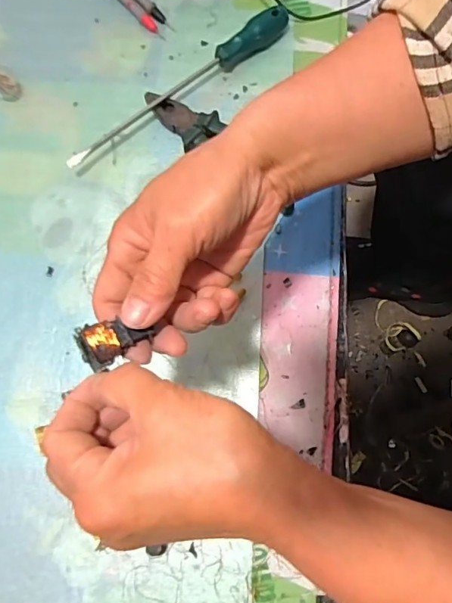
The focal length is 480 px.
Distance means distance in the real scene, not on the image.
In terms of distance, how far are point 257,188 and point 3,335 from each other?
0.329 metres

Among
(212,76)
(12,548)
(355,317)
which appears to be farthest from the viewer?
(355,317)

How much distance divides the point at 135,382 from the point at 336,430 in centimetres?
26.8

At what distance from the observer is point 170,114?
0.519 meters

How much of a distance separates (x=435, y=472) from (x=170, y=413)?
1.993 ft

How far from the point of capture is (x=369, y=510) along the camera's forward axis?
202 millimetres

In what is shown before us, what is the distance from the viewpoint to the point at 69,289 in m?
0.489

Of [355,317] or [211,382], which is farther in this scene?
[355,317]

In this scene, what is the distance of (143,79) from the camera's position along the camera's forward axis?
55.4 cm

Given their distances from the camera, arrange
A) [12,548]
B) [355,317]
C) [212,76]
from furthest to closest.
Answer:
1. [355,317]
2. [212,76]
3. [12,548]

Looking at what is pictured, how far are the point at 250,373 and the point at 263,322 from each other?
5.1 centimetres

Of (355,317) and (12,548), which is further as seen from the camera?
(355,317)

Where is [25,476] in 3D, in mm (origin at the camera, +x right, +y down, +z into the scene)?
(-179, 162, 444)

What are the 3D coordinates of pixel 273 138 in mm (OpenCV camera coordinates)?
(27, -86, 263)

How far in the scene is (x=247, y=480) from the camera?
0.633 ft

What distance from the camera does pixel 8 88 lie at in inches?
21.85

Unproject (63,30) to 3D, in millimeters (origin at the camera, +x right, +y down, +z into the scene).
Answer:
(-180, -304, 590)

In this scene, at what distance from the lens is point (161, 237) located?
245 millimetres

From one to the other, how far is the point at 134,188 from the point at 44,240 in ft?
0.345

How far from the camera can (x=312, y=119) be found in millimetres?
267

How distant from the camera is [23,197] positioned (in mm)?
526

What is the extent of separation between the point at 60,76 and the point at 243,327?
0.353 meters
